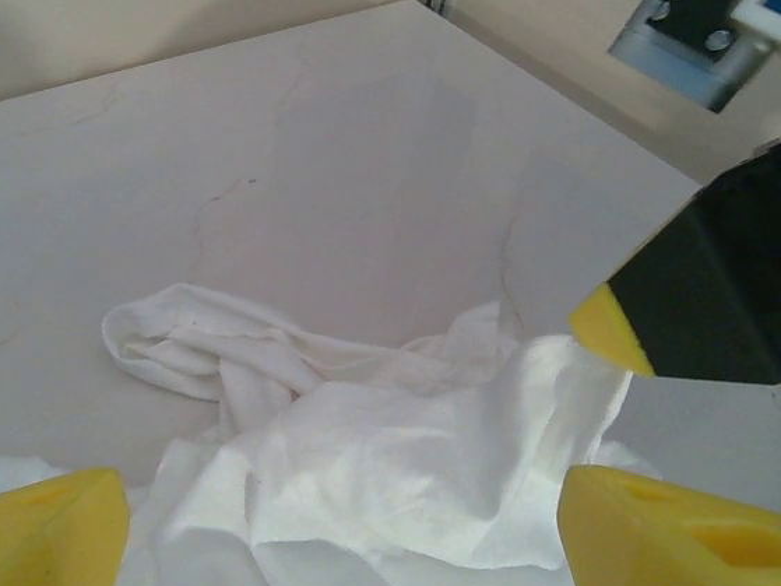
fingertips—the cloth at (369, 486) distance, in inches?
Approximately 6.0 in
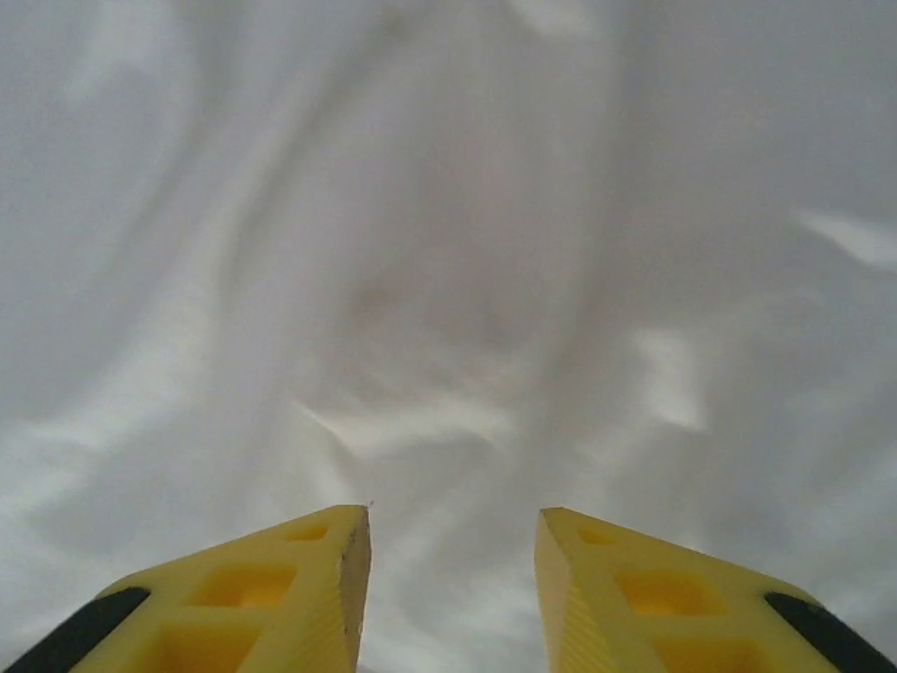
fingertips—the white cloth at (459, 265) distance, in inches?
Approximately 3.0 in
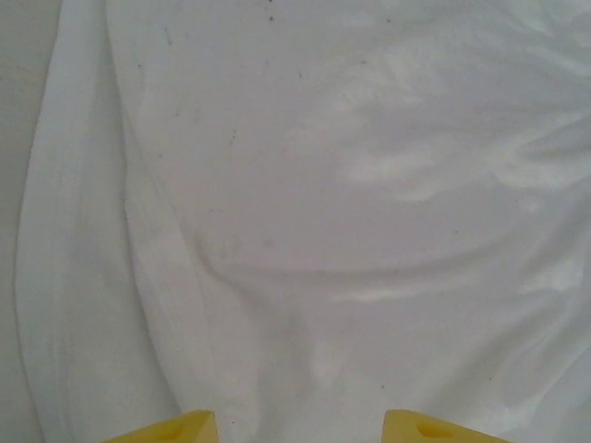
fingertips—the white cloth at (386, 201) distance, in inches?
Approximately 7.2 in
